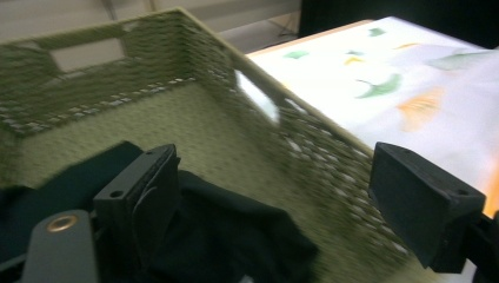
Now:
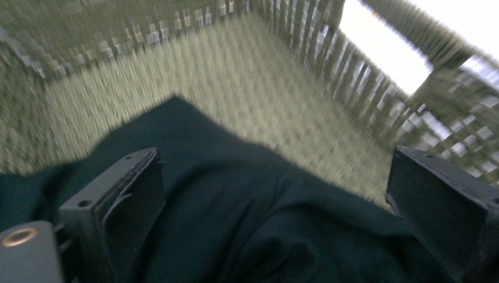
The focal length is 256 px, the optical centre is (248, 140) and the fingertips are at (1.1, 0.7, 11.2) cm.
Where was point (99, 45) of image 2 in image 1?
[70, 110]
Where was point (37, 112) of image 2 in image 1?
[9, 159]
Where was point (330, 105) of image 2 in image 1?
[246, 145]
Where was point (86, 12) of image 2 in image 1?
[62, 87]
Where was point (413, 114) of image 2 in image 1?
[282, 140]
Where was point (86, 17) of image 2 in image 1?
[63, 90]
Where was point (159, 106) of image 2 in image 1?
[113, 149]
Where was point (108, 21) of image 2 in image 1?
[80, 94]
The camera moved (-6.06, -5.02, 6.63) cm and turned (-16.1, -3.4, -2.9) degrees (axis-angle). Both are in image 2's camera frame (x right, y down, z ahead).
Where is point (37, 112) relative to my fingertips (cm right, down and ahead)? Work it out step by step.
Match in image 1: (9, 159)
Lens distortion: small
Corrected for the turn = (9, 159) rotated by (16.1, 3.4, 2.9) degrees = (32, 76)
Parallax in y = 76 - 112 = -36 px
Pixels from centre = 76 - 140 = -64 px
Depth = (focal length × move down - pixels from centre × move ahead) / parallax = (256 × (-5.02) - (-64) × 6.63) / (-36) = (-1285.12 - (-424.32)) / (-36) = -860.8 / (-36) = 23.9 cm
Right of the camera ≈ -20.0 cm
Down from the camera ≈ -2.7 cm
From the fingertips = (right, down, depth) - fingertips = (-20.0, -2.7, 23.9) - (1.1, 0.7, 11.2) = (-21.1, -3.4, 12.7) cm
Is that point where the fingertips would close? no
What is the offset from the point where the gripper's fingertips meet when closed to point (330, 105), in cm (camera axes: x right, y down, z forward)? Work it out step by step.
Match in image 1: (246, 145)
Lens distortion: small
Corrected for the turn = (246, 145) rotated by (16.1, 3.4, 2.9) degrees = (263, 72)
Parallax in x = 263 - 330 = -67 px
Pixels from centre = 263 - 248 = 15 px
Depth = (focal length × move right - pixels from centre × move ahead) / parallax = (256 × (-6.06) - 15 × 6.63) / (-67) = (-1551.36 - 99.45) / (-67) = -1650.81 / (-67) = 24.6 cm
Right of the camera = (x - centre x) × depth / focal length = (330 - 248) × 24.6 / 256 = 7.9 cm
Down from the camera = (y - centre y) × depth / focal length = (105 - 140) × 24.6 / 256 = -3.4 cm
From the fingertips = (right, down, depth) - fingertips = (7.9, -3.4, 24.6) - (1.1, 0.7, 11.2) = (6.8, -4.1, 13.4) cm
Is that point where the fingertips would close? no
